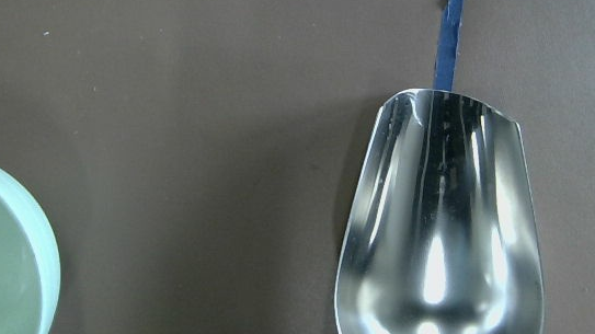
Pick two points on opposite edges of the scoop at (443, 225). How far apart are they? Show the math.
Physical span ~ 9.6 cm
Edges: (347, 225), (535, 225)
Span in pixels = 535 - 347 = 188 px
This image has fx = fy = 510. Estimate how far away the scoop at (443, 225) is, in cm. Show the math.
Depth = focal length * physical span / span in pixels = 510 * 9.6 / 188 = 26.0 cm
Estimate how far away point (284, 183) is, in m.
0.27
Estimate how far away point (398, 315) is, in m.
0.25
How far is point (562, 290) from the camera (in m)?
0.27
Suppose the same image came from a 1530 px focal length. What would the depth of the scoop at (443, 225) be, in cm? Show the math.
Depth = focal length * physical span / span in pixels = 1530 * 9.6 / 188 = 78.1 cm
